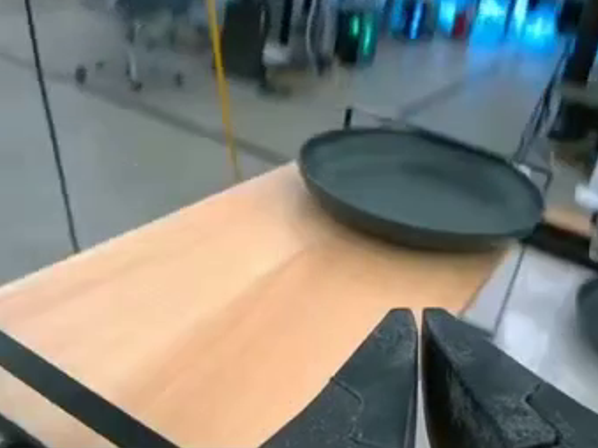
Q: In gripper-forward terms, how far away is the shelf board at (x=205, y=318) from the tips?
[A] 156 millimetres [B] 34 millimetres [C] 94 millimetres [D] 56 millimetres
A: A
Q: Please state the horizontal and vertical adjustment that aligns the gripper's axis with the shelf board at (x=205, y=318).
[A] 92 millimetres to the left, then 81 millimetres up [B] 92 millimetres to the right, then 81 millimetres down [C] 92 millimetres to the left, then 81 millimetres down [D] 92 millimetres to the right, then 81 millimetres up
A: C
